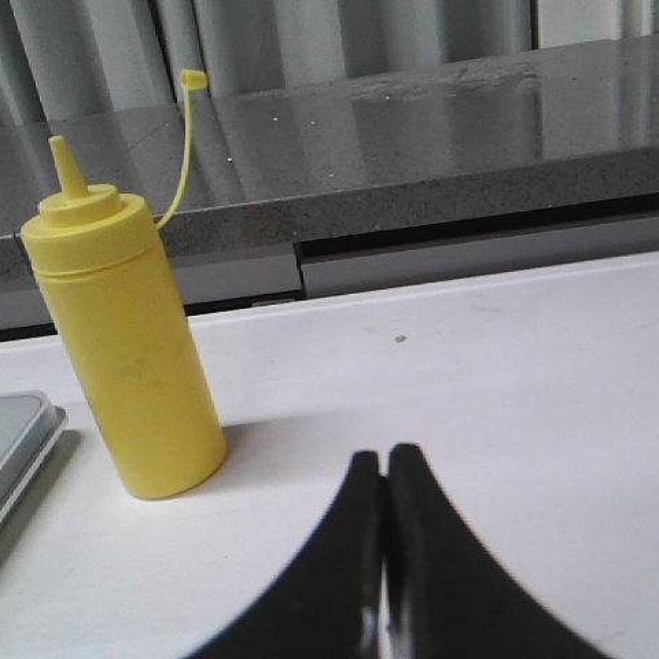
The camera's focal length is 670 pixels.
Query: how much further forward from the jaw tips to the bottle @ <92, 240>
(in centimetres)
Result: 20.3
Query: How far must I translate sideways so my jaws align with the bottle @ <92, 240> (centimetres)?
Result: left: 13.8
